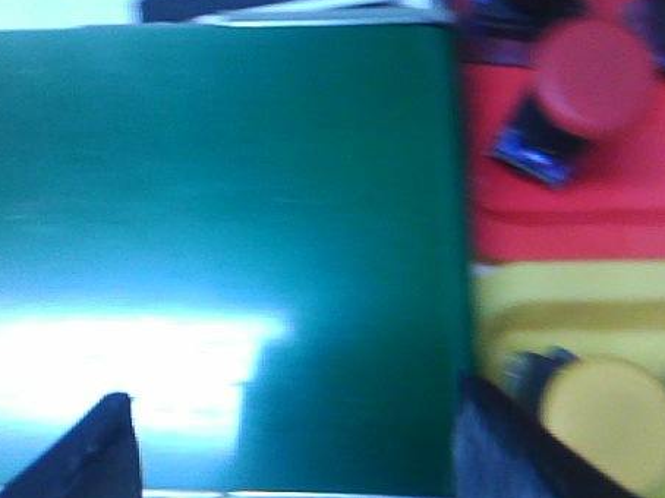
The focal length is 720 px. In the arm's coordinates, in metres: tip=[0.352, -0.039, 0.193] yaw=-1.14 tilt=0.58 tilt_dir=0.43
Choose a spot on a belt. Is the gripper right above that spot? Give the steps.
Belt: pixel (120, 202)
Where the gripper would land: (308, 426)
Offset right in the picture: about -0.060 m
Offset up in the picture: about 0.071 m
Picture right, in the arm's axes = (cos(yaw), sin(yaw)) = (cos(-1.14), sin(-1.14)) = (0.418, -0.909)
Picture up, in the arm's axes = (-sin(yaw), cos(yaw)) = (0.909, 0.418)
Move = offset right * picture right + offset up * picture up = -0.060 * (0.418, -0.909) + 0.071 * (0.909, 0.418) = (0.039, 0.084) m
Goal = tip + move = (0.352, -0.039) + (0.039, 0.084) = (0.391, 0.045) m
Length of the move = sqrt(0.039^2 + 0.084^2) = 0.093 m
Lined up (within 0.02 m)? 0.093 >= 0.02, so no
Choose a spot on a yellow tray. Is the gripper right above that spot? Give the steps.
Yellow tray: pixel (529, 306)
Where the gripper would land: (308, 426)
Offset right in the picture: about 0.084 m
Offset up in the picture: about 0.041 m
Picture right, in the arm's axes = (cos(yaw), sin(yaw)) = (cos(-1.14), sin(-1.14)) = (0.418, -0.909)
Picture up, in the arm's axes = (-sin(yaw), cos(yaw)) = (0.909, 0.418)
Move = offset right * picture right + offset up * picture up = 0.084 * (0.418, -0.909) + 0.041 * (0.909, 0.418) = (0.072, -0.059) m
Goal = tip + move = (0.352, -0.039) + (0.072, -0.059) = (0.424, -0.098) m
Length of the move = sqrt(0.072^2 + (-0.059)^2) = 0.093 m
Lined up (within 0.02 m)? 0.093 >= 0.02, so no
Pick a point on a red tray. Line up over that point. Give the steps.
Red tray: pixel (646, 202)
Where the gripper would land: (308, 426)
Offset right in the picture: about 0.140 m
Offset up in the picture: about 0.085 m
Picture right, in the arm's axes = (cos(yaw), sin(yaw)) = (cos(-1.14), sin(-1.14)) = (0.418, -0.909)
Picture up, in the arm's axes = (-sin(yaw), cos(yaw)) = (0.909, 0.418)
Move = offset right * picture right + offset up * picture up = 0.140 * (0.418, -0.909) + 0.085 * (0.909, 0.418) = (0.136, -0.092) m
Goal = tip + move = (0.352, -0.039) + (0.136, -0.092) = (0.488, -0.131) m
Length of the move = sqrt(0.136^2 + (-0.092)^2) = 0.164 m
Lined up to begin with (within 0.02 m)? 0.164 >= 0.02, so no
